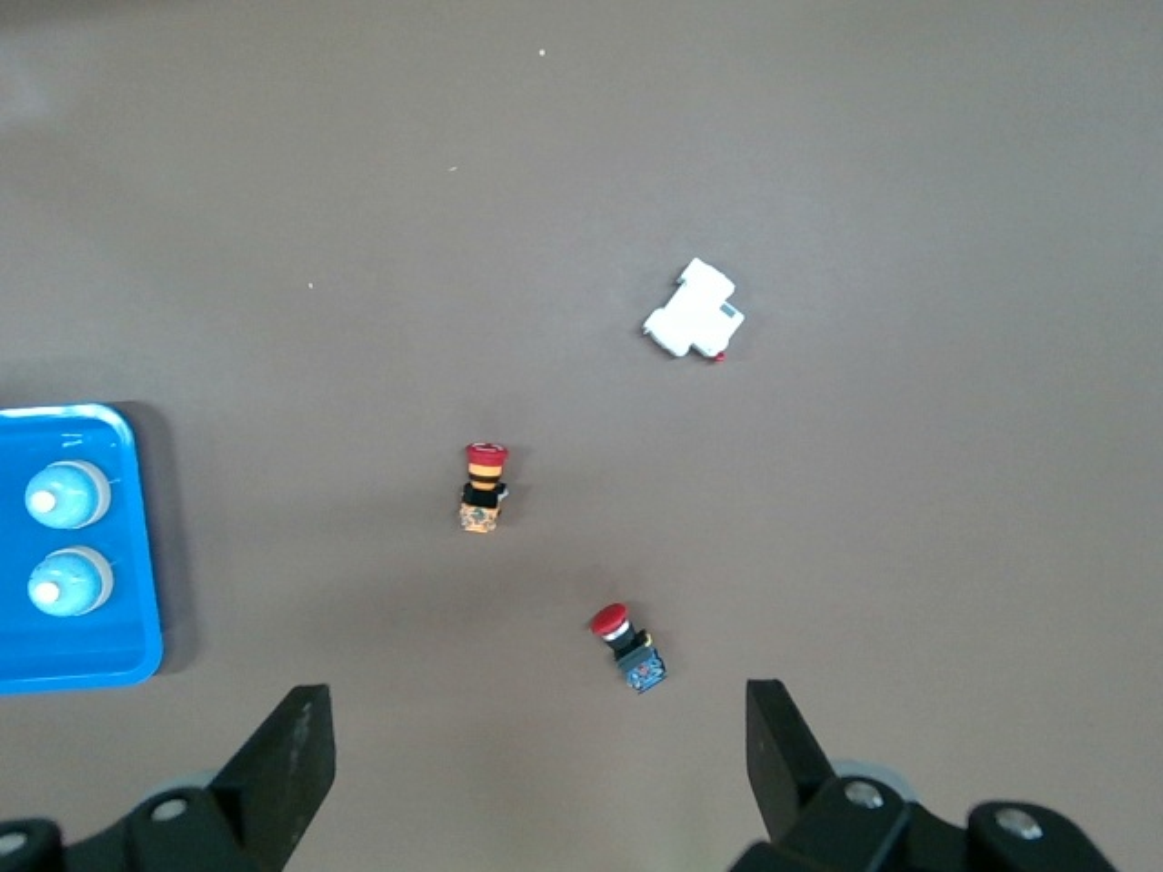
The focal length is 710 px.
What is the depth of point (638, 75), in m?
0.620
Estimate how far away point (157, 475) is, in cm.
65.9
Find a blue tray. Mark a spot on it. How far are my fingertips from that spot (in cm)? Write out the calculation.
Where the fingertips would meet: at (539, 694), depth ≈ 16.4 cm
Blue tray: at (106, 645), depth ≈ 67.3 cm
Forward = object depth - fingertip depth = 67.3 - 16.4 = 50.9 cm
Right of the fingertips ≈ -45.3 cm
Down from the fingertips ≈ 14.1 cm
Total distance = √(forward² + right² + down²) = √(50.9² + (-45.3)² + 14.1²) = 69.6 cm
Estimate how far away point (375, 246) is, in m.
0.636
